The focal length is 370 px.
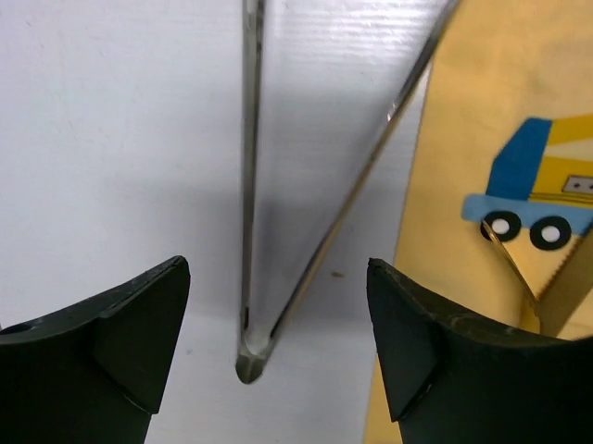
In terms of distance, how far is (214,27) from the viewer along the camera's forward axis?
6.50 inches

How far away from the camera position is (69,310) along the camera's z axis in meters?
0.09

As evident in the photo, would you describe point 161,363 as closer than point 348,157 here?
Yes

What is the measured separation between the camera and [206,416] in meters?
0.27

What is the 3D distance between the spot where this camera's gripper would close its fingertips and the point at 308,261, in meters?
0.06

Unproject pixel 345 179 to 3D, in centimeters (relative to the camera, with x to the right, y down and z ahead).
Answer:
(2.8, -2.3, 18.1)

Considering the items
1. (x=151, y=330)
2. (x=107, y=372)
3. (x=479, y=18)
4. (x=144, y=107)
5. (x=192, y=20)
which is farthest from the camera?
(x=144, y=107)

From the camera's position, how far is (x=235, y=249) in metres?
0.21

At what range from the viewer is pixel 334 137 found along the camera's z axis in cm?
17.4

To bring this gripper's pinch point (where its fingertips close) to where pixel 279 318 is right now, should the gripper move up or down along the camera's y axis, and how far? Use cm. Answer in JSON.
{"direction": "down", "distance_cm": 4.0}

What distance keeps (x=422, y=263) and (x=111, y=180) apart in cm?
17.8

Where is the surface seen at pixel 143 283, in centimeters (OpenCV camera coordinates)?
(-4.5, 1.8, 11.1)

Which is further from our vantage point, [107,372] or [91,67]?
[91,67]

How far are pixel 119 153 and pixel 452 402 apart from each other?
194 millimetres

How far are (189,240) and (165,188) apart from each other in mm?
33

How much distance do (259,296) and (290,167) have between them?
0.08 meters

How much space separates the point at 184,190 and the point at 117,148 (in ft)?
0.14

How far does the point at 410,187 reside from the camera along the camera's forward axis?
17.6cm

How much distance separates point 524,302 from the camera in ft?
0.61

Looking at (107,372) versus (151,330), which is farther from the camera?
(151,330)

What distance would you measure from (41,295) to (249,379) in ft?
0.52

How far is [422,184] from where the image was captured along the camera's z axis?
174 millimetres

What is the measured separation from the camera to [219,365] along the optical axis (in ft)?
0.81

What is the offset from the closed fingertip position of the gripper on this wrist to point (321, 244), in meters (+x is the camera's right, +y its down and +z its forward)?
(0.023, -0.006, 0.047)

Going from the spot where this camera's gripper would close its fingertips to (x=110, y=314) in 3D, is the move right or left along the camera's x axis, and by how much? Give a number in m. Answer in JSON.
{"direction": "left", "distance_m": 0.038}

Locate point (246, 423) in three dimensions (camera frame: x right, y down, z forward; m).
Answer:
(-0.032, 0.145, 0.264)

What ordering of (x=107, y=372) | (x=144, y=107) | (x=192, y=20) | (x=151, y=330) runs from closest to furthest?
1. (x=107, y=372)
2. (x=151, y=330)
3. (x=192, y=20)
4. (x=144, y=107)
